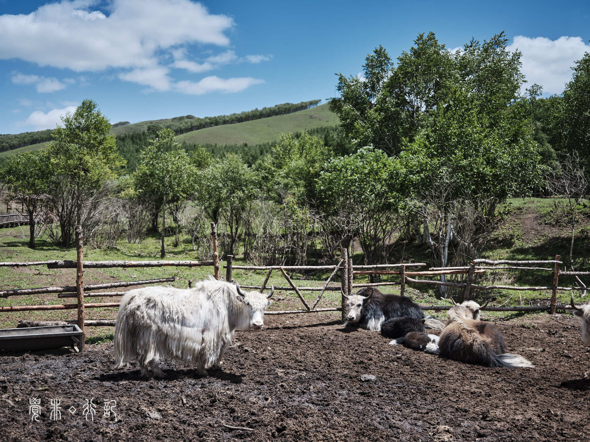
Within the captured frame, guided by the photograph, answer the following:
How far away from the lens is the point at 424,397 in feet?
14.3

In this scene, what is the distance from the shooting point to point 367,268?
37.1ft

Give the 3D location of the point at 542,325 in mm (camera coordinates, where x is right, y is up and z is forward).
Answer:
(4795, -2030, 7504)

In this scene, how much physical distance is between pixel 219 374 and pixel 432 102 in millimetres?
19237

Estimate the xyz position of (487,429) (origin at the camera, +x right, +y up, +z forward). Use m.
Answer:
(1.82, -1.98, 3.66)

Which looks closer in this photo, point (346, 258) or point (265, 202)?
point (346, 258)

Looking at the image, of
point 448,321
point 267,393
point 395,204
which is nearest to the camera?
point 267,393

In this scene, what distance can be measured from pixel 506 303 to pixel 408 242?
9.68 metres

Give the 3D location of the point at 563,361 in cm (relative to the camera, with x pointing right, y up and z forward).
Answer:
(389, -203, 561)

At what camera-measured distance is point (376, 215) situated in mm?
15406

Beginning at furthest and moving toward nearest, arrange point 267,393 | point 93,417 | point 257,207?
1. point 257,207
2. point 267,393
3. point 93,417

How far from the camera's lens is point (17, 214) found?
23234mm

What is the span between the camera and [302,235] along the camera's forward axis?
54.4ft

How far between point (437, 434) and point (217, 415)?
2.07m

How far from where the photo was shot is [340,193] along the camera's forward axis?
15617 millimetres

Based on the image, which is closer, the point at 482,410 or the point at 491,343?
the point at 482,410

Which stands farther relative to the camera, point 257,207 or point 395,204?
point 257,207

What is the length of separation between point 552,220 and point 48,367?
71.3 feet

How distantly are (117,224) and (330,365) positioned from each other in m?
17.5

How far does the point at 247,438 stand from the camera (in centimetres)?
340

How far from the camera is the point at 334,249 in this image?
1647cm

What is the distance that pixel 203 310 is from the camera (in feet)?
16.0

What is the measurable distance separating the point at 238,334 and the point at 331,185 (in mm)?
10163
